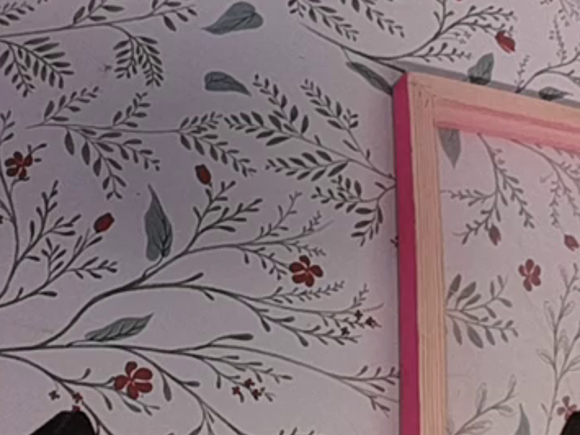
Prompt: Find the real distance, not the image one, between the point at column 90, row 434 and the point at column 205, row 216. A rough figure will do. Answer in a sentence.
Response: The distance from the point at column 90, row 434 to the point at column 205, row 216 is 153 millimetres.

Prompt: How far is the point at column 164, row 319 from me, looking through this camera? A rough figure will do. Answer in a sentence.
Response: Relative to the camera, the point at column 164, row 319 sits at a depth of 231 millimetres.

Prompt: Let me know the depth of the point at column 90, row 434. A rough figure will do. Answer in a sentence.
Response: The distance from the camera to the point at column 90, row 434 is 100 millimetres.

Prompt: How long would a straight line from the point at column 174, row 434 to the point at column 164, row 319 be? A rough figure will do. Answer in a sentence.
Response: The distance from the point at column 174, row 434 to the point at column 164, row 319 is 49 millimetres.

